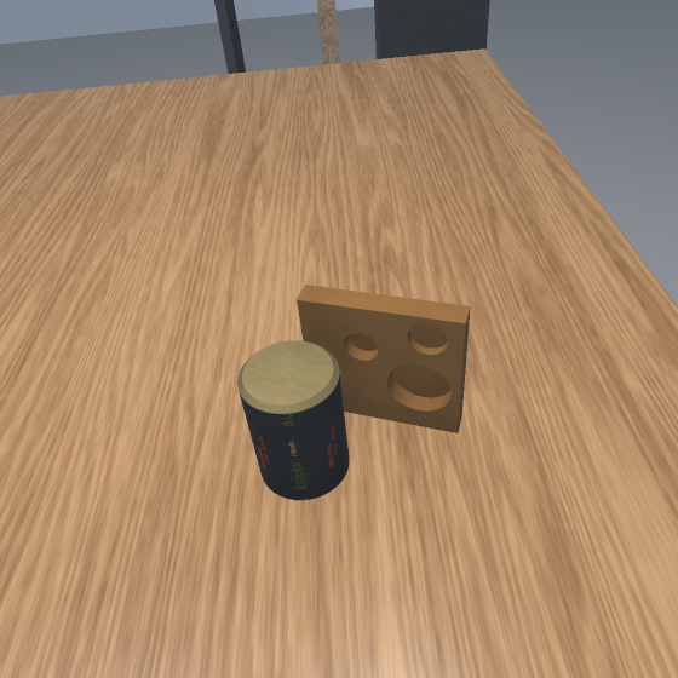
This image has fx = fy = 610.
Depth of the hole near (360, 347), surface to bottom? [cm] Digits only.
1.2
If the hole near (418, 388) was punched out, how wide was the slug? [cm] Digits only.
5.3
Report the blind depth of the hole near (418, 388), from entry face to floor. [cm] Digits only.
1.6
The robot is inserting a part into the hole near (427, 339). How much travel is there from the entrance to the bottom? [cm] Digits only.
0.7
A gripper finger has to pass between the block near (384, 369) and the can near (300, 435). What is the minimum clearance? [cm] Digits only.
2.8
